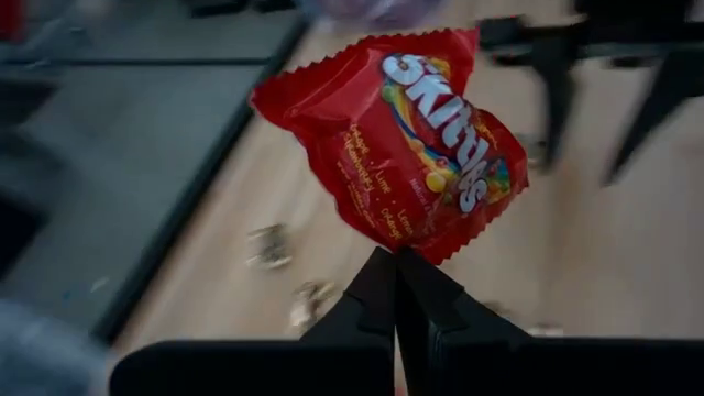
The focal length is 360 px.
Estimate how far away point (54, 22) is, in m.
3.250
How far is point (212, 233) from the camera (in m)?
0.417
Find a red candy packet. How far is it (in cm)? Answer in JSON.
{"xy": [416, 158], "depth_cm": 9.6}
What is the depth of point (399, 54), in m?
0.099
